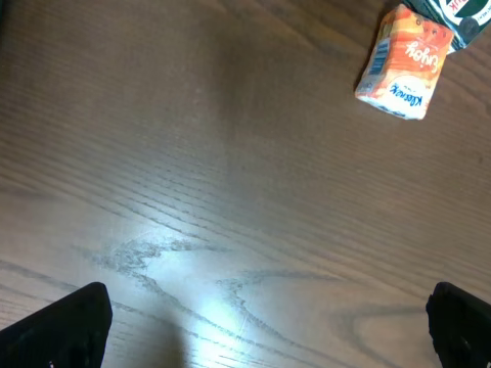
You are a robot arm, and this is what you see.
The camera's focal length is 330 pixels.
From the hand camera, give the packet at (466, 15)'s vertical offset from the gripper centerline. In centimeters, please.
8 cm up.

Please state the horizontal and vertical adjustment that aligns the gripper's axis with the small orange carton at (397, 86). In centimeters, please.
10 cm right, then 3 cm up.

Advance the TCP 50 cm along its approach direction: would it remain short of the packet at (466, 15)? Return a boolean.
False

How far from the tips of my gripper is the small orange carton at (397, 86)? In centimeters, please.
21 cm.

